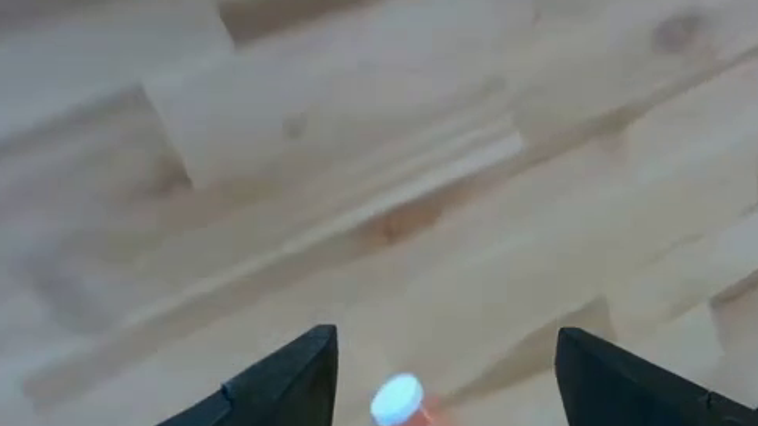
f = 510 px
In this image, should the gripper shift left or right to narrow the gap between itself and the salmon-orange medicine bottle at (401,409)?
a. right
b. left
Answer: b.
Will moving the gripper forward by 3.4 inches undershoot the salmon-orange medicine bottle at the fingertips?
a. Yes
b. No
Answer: a.
